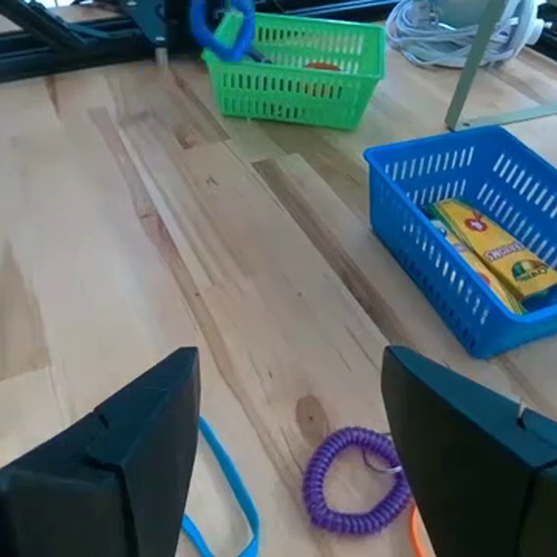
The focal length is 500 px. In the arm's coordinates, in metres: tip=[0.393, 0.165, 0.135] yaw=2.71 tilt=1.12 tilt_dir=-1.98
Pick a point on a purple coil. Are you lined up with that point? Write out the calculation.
Purple coil: at (344, 523)
Spot straight below the gripper: (290, 553)
Offset right in the image ≈ 0.024 m
Offset up in the image ≈ 0.010 m
Image right, in the arm's axes = (cos(yaw), sin(yaw)) = (cos(2.71), sin(2.71)) = (-0.908, 0.418)
Image up, in the arm's axes = (-sin(yaw), cos(yaw)) = (-0.418, -0.908)
Move = offset right × image right + offset up × image up = 0.024 × (-0.908, 0.418) + 0.010 × (-0.418, -0.908) = (-0.026, 0.001) m
New position = tip + move = (0.393, 0.165) + (-0.026, 0.001) = (0.367, 0.166) m
Length of the move = √((-0.026)² + 0.001²) = 0.026 m
Lined up (within 0.02 m)? 0.026 ≥ 0.02, so no
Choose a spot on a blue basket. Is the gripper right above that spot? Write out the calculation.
Blue basket: at (475, 164)
Spot straight below the gripper: (290, 553)
Offset right in the image ≈ 0.145 m
Offset up in the image ≈ 0.249 m
Image right, in the arm's axes = (cos(yaw), sin(yaw)) = (cos(2.71), sin(2.71)) = (-0.908, 0.418)
Image up, in the arm's axes = (-sin(yaw), cos(yaw)) = (-0.418, -0.908)
Move = offset right × image right + offset up × image up = 0.145 × (-0.908, 0.418) + 0.249 × (-0.418, -0.908) = (-0.236, -0.165) m
New position = tip + move = (0.393, 0.165) + (-0.236, -0.165) = (0.157, 0.000) m
Length of the move = √((-0.236)² + (-0.165)²) = 0.288 m
Lined up (within 0.02 m)? 0.288 ≥ 0.02, so no
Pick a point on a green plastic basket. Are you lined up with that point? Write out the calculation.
Green plastic basket: at (285, 92)
Spot straight below the gripper: (290, 553)
Offset right in the image ≈ 0.010 m
Offset up in the image ≈ 0.350 m
Image right, in the arm's axes = (cos(yaw), sin(yaw)) = (cos(2.71), sin(2.71)) = (-0.908, 0.418)
Image up, in the arm's axes = (-sin(yaw), cos(yaw)) = (-0.418, -0.908)
Move = offset right × image right + offset up × image up = 0.010 × (-0.908, 0.418) + 0.350 × (-0.418, -0.908) = (-0.155, -0.314) m
New position = tip + move = (0.393, 0.165) + (-0.155, -0.314) = (0.238, -0.149) m
Length of the move = √((-0.155)² + (-0.314)²) = 0.350 m
Lined up (within 0.02 m)? 0.350 ≥ 0.02, so no
